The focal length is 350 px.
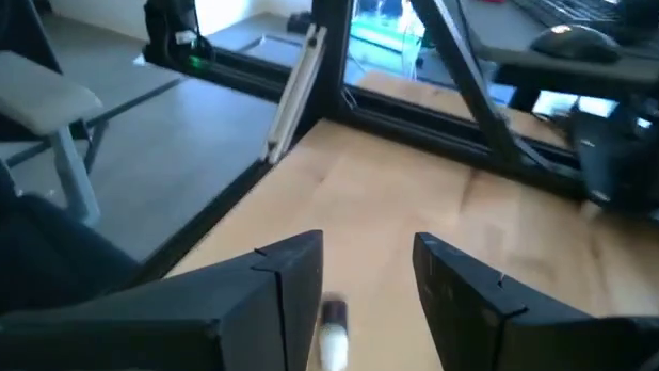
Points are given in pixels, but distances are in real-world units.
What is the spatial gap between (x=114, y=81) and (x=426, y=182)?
2585mm

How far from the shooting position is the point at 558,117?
46.0 centimetres

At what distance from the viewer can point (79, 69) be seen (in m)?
2.413

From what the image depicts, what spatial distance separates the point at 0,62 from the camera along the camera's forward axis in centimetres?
57.8

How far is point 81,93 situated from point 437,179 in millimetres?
545

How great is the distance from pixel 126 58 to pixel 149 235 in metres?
1.881

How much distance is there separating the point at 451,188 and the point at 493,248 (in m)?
0.081

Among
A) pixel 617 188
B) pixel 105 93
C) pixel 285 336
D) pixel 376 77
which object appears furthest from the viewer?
pixel 105 93

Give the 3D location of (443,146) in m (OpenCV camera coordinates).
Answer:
(0.132, -0.045, 0.397)

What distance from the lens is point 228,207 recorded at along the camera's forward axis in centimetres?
30.7

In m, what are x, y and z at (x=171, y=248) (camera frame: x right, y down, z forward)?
(-0.121, 0.048, 0.266)

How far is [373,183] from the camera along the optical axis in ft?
1.149

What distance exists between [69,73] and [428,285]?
298.6cm

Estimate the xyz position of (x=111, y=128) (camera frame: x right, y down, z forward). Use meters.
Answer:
(-1.189, -0.312, 1.911)

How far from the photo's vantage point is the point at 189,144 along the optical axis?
185.0cm

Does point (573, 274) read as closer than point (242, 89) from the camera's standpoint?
Yes

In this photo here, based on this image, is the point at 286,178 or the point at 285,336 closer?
the point at 285,336

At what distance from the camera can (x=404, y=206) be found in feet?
1.078

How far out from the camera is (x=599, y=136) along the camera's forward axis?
39.2cm

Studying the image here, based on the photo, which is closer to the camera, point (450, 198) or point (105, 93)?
point (450, 198)

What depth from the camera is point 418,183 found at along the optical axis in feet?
1.168

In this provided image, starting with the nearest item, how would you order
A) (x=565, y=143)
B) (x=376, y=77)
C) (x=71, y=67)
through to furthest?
(x=565, y=143) < (x=376, y=77) < (x=71, y=67)

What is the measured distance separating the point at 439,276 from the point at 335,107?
368mm
